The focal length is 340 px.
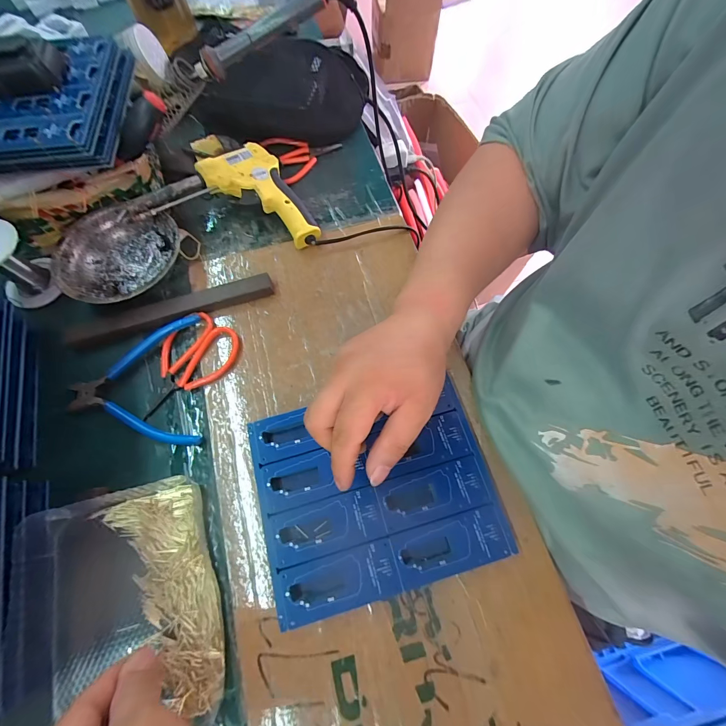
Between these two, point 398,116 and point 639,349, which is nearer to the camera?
point 639,349

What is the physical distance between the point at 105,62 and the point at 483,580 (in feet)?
2.002

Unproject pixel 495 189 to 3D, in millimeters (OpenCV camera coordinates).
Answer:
(114, -149, 292)

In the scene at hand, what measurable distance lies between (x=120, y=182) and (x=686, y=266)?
1.618 ft

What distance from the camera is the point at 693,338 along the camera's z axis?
19.1 centimetres

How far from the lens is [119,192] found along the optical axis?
0.371 metres

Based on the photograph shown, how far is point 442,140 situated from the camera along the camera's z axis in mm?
971

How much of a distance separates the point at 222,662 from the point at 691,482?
13.56 inches

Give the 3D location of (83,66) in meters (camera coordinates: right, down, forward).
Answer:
(-0.280, -0.297, 0.341)

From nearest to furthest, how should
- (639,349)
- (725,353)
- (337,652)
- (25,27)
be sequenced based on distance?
(725,353) < (639,349) < (337,652) < (25,27)

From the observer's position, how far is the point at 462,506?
284 millimetres

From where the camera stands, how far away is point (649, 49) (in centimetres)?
20.0

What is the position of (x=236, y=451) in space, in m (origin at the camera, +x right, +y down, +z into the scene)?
(-0.118, 0.082, 0.318)

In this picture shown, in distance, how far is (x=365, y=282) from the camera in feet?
1.255

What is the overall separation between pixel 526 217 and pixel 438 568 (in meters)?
0.312

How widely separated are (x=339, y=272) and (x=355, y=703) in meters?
0.383

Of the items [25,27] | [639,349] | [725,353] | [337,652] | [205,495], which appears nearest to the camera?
[725,353]

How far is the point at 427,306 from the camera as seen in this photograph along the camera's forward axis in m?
0.267

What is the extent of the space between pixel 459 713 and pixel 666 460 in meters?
0.233

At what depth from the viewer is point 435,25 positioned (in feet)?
4.868

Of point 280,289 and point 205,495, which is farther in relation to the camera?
point 280,289

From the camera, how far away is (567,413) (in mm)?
266
